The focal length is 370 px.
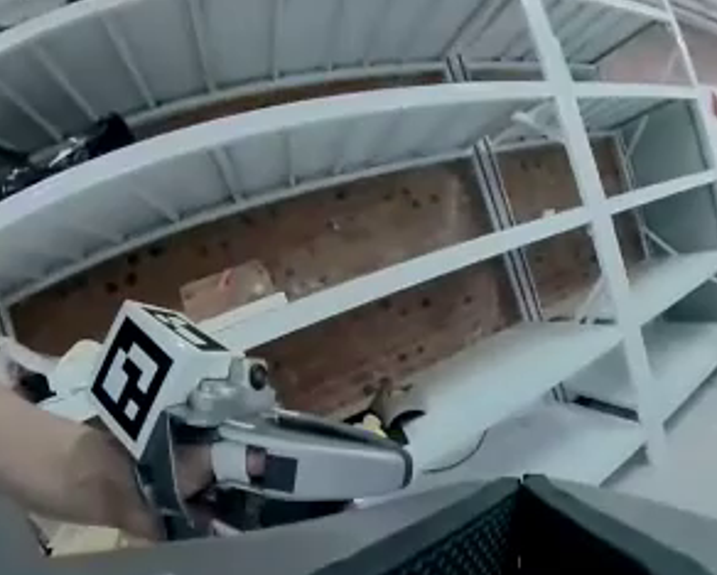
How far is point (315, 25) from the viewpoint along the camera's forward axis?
1118 mm

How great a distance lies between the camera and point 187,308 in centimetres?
83.8

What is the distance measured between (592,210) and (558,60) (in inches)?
20.53

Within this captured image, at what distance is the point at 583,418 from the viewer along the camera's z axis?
125.1 centimetres

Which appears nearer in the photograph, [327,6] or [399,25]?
[327,6]

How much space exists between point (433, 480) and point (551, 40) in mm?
1644

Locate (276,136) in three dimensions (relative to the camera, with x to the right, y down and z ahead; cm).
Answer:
(-21.8, -36.6, 94.8)

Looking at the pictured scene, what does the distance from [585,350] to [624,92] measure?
0.973 m

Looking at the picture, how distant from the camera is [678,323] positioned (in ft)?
5.095

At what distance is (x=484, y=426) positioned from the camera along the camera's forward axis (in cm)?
89.0

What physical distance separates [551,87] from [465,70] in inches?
26.06

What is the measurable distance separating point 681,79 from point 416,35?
129.0cm

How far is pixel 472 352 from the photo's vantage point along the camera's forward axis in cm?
141.4

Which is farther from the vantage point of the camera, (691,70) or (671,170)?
(671,170)

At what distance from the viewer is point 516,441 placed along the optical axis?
1.335 metres

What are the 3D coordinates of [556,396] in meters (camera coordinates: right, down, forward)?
(0.901, 0.538, 1.552)

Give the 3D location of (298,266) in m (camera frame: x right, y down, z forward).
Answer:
(-0.221, -0.076, 1.455)

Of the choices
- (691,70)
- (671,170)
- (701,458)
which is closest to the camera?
(701,458)

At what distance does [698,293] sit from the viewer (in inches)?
56.39

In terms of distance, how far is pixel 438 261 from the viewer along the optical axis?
87.3 centimetres

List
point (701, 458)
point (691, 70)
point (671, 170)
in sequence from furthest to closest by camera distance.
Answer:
point (671, 170), point (691, 70), point (701, 458)

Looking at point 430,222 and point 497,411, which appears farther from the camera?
point 430,222

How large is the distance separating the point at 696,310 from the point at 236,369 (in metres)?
2.244
